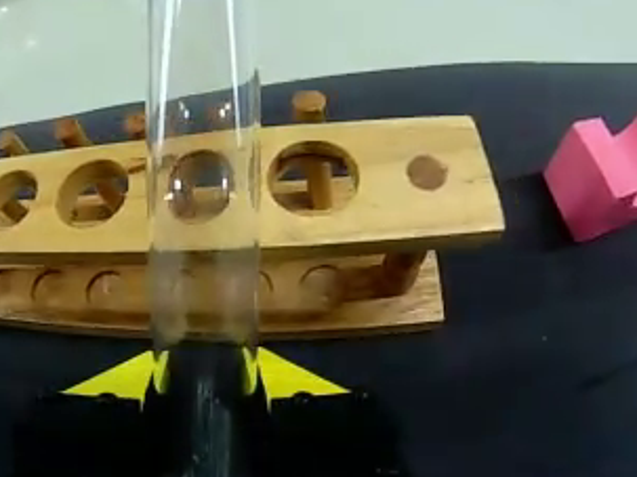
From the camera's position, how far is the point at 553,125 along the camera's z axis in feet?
0.721

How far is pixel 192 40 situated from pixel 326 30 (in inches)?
62.17

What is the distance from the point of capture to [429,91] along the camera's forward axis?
9.16 inches

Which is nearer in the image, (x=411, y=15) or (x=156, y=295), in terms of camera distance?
(x=156, y=295)

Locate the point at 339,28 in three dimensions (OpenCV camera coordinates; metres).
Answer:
(0.104, -0.760, 1.504)

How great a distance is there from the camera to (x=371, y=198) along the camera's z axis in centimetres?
10.4

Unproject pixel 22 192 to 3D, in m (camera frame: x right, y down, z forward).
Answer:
(-0.092, -0.013, 0.116)

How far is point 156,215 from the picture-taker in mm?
89

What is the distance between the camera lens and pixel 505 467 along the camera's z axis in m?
0.145

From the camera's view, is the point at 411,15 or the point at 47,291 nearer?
the point at 47,291

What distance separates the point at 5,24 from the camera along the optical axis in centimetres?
168.3

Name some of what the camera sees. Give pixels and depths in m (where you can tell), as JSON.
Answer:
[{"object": "pink block", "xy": [621, 169]}, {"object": "tube", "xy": [204, 125], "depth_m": 0.088}]

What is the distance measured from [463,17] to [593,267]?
1675mm

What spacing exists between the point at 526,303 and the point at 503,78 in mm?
135

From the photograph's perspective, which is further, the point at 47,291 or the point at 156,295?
the point at 47,291

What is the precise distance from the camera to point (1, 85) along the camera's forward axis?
56.74 inches

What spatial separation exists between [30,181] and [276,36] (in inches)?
60.86

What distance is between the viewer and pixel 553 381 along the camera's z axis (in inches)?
6.30
